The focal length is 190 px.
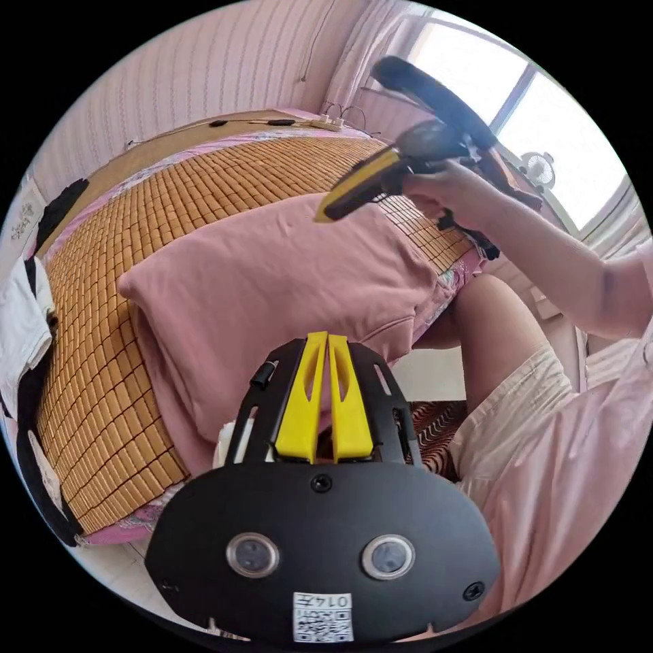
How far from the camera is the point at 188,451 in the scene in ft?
0.510

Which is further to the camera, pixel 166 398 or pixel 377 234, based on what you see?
pixel 377 234

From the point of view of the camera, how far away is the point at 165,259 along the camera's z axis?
172mm

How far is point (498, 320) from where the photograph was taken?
0.947 feet

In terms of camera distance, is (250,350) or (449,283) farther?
(449,283)

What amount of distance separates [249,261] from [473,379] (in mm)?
419

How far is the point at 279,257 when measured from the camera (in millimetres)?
234

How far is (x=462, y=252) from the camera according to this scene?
16.96 inches

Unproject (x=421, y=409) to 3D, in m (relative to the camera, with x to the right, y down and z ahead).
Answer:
(0.225, 0.185, 0.418)

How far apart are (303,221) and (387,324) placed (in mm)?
198

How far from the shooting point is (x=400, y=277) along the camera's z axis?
11.38 inches

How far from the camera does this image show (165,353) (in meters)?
0.164

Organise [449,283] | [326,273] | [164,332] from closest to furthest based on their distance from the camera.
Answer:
[164,332], [326,273], [449,283]

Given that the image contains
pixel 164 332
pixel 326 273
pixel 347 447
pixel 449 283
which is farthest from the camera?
pixel 449 283

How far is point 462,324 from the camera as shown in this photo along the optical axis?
1.228 feet

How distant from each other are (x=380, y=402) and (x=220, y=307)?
7.69 inches

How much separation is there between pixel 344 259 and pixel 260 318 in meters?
0.147

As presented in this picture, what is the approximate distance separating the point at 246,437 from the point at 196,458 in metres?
0.183

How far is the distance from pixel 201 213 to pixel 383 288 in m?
0.393

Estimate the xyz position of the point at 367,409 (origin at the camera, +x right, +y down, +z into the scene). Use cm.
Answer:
(1.6, 3.1, 7.4)

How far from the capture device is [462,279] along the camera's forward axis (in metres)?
0.421

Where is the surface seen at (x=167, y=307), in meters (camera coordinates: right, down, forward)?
(-0.180, -0.030, 0.167)

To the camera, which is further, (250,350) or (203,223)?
(203,223)
